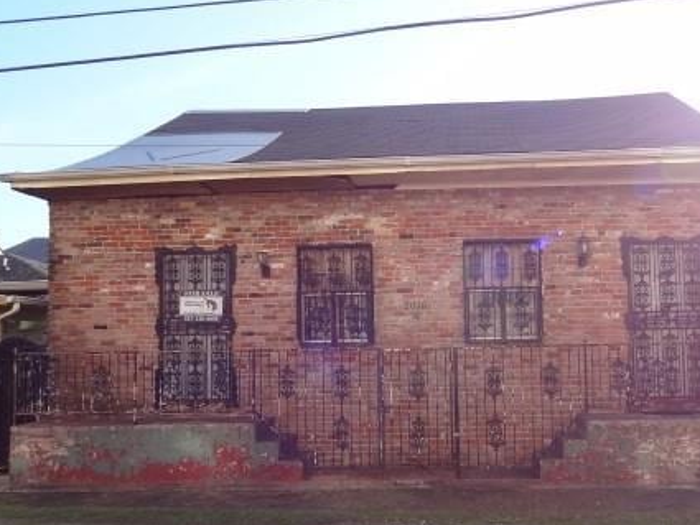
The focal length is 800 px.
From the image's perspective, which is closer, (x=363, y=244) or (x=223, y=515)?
(x=223, y=515)

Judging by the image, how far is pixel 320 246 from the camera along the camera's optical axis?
368 inches

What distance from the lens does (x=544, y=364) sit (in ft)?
29.1

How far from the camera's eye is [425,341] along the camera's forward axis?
910cm

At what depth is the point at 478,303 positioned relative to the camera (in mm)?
9117

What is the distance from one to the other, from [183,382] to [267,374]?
99 cm

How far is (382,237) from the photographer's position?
9255mm

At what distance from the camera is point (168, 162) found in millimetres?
9785

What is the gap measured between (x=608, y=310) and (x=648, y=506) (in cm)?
251

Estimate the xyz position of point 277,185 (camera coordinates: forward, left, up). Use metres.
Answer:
(9.30, 0.83, 0.89)

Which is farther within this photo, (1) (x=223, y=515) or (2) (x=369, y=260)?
(2) (x=369, y=260)

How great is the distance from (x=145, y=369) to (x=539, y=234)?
189 inches

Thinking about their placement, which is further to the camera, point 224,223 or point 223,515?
point 224,223

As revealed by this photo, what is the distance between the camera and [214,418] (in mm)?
8789

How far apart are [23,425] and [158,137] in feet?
14.7

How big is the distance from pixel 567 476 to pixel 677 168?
3609mm

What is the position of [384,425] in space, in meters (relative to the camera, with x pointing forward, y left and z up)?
(9.03, -0.39, -1.84)

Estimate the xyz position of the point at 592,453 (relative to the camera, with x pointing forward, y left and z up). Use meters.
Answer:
(7.82, -2.41, -1.90)

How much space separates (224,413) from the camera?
365 inches

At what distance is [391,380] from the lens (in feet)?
29.7

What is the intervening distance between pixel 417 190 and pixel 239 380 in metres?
3.00
